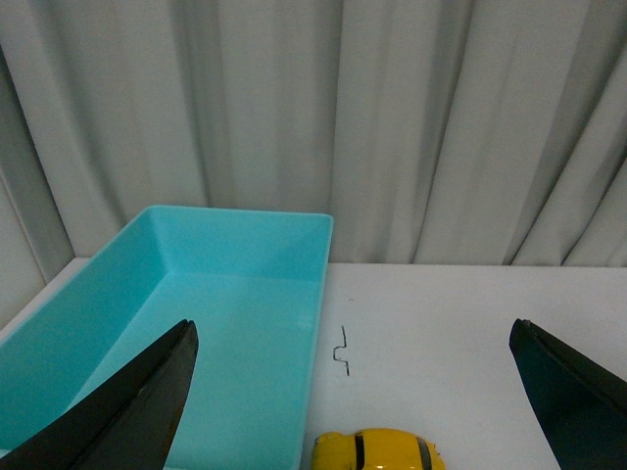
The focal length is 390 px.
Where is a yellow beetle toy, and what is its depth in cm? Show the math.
Location: (377, 450)
Edges: (313, 448), (436, 448)
Apparent span = 436 - 313 = 123 px
Physical span: about 10.2 cm
Distance from the camera = focal length * physical span / apparent span = 390 * 10.2 / 123 = 32.3 cm
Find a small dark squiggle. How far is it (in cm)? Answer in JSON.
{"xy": [344, 339], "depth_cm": 45.6}
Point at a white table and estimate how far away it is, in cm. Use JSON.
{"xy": [470, 333], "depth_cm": 46.9}
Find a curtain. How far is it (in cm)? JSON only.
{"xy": [391, 128], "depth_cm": 45.8}
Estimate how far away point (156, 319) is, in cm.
47.2
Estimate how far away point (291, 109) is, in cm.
45.3
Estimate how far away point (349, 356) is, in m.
0.435
